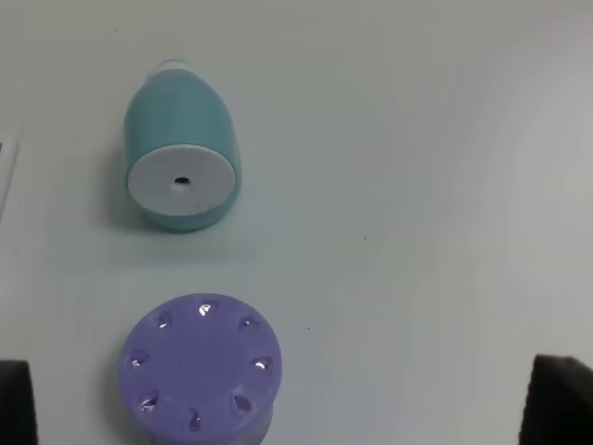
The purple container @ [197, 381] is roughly 0.074 m across.
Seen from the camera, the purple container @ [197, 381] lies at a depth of 0.347 m.
